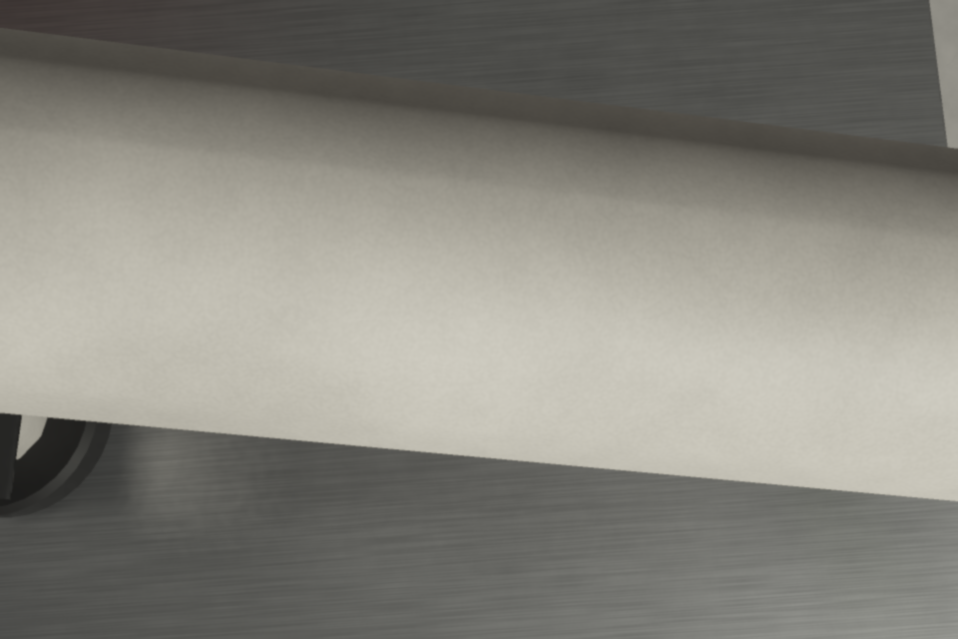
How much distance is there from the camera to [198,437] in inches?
29.21

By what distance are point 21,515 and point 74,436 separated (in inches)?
2.38

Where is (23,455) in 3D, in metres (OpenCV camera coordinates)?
(-0.230, 0.069, 0.707)

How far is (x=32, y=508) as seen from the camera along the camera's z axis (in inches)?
28.23

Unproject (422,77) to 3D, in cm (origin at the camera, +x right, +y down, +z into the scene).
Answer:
(-3.1, -13.3, 77.1)

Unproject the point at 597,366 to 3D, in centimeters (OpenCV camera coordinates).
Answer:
(1.9, 0.8, 23.0)

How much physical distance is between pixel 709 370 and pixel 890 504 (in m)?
0.54

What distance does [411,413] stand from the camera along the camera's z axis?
0.23 metres

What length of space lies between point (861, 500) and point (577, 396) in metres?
0.54

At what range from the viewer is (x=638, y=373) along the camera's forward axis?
0.23m

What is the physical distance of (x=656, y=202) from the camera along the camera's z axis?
0.23 metres

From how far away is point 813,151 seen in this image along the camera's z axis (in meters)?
0.25

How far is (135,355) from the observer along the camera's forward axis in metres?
0.22

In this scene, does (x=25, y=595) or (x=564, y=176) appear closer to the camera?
(x=564, y=176)

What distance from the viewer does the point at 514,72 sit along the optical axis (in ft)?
2.53

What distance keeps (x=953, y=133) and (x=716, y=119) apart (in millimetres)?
1504

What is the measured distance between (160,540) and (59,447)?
7.3 centimetres

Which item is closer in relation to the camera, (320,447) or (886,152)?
(886,152)

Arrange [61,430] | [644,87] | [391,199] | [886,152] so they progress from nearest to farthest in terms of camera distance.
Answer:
[391,199], [886,152], [61,430], [644,87]

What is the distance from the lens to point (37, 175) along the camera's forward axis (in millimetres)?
216

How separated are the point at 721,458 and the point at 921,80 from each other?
578 millimetres

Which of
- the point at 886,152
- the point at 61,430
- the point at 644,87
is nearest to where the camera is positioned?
the point at 886,152
